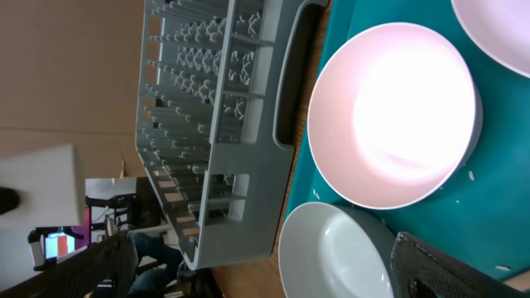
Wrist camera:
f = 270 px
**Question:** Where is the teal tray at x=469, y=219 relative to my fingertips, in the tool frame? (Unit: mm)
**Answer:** Right: 132 millimetres, down: 42 millimetres and forward: 65 millimetres.

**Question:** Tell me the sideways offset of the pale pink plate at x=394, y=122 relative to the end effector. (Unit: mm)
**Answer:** Right: 98 millimetres.

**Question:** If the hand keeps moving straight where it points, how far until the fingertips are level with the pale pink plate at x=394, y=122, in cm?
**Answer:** 11.9 centimetres.

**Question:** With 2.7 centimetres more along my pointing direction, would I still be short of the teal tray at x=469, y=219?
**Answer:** Yes.

